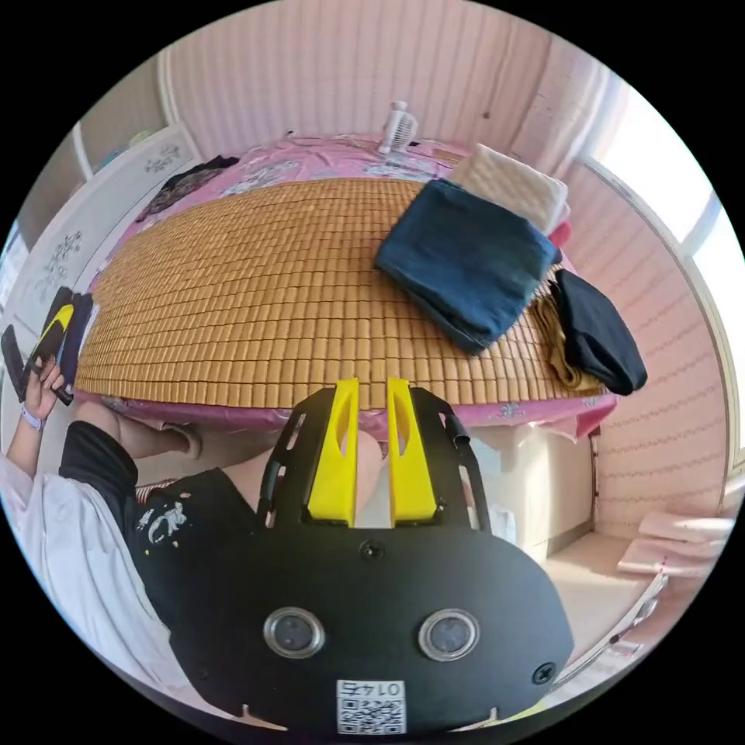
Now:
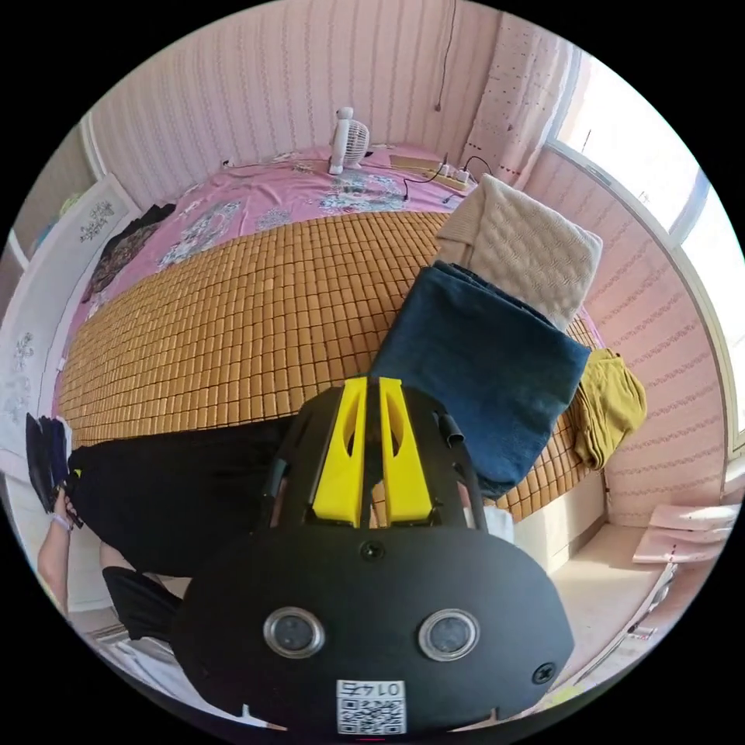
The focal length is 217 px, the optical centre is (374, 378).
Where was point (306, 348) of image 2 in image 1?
[330, 240]
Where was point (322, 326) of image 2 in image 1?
[346, 231]
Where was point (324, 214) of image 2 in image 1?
[365, 176]
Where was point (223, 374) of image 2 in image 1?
[261, 252]
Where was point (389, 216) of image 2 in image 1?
[416, 183]
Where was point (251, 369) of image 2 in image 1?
[284, 250]
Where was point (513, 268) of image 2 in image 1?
[492, 194]
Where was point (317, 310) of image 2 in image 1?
[345, 223]
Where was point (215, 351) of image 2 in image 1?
[259, 241]
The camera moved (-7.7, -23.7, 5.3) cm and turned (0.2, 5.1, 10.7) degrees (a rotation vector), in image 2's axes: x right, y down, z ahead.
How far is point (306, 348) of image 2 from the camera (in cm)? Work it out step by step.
Same point in image 1: (330, 240)
Lens distortion: too large to triangulate
Estimated depth ≈ 37.9 cm
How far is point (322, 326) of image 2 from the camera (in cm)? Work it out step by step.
Same point in image 1: (346, 231)
Lens distortion: too large to triangulate
Estimated depth ≈ 40.1 cm
